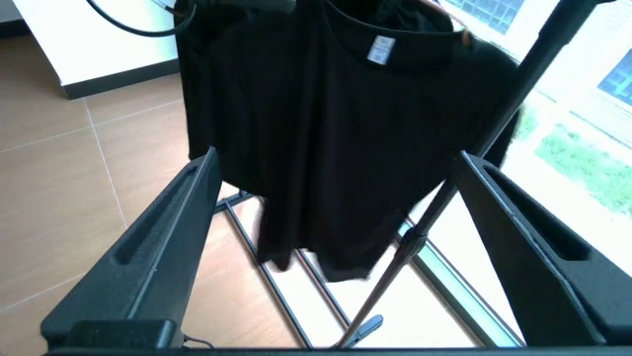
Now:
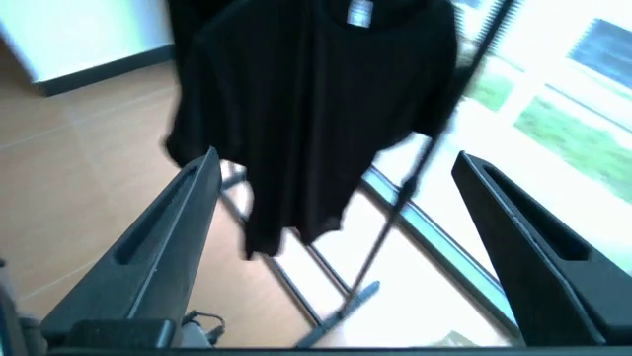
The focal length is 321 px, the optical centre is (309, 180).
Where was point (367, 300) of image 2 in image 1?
[368, 334]
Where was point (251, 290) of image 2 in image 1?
[247, 313]
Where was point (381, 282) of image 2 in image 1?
[384, 317]
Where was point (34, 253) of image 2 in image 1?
[36, 255]
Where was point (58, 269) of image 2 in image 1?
[58, 274]
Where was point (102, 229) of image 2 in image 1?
[105, 237]
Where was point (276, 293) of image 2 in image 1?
[273, 319]
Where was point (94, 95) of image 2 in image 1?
[114, 100]
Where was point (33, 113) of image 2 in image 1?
[54, 114]
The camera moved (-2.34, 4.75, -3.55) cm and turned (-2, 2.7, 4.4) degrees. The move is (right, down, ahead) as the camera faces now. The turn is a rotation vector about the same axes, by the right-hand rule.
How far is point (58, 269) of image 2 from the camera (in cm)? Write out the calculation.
Same point in image 1: (58, 274)
Lens distortion: small
Without the rotation = (58, 274) rotated by (2, -2.7, -4.4) degrees = (44, 285)
Parallax in y = 285 - 269 = 16 px
Pixels from centre = 285 - 180 = 105 px
Depth = (focal length * move down - pixels from centre * move ahead) / parallax = (321 * 4.75 - 105 * (-3.55)) / 16 = (1524.75 - (-372.75)) / 16 = 1897.5 / 16 = 118.6 cm
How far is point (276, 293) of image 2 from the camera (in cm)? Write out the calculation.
Same point in image 1: (273, 319)
Lens distortion: small
Without the rotation = (273, 319) rotated by (2, -2.7, -4.4) degrees = (269, 310)
Parallax in y = 310 - 293 = 17 px
Pixels from centre = 310 - 180 = 130 px
Depth = (focal length * move down - pixels from centre * move ahead) / parallax = (321 * 4.75 - 130 * (-3.55)) / 17 = (1524.75 - (-461.5)) / 17 = 1986.25 / 17 = 116.8 cm
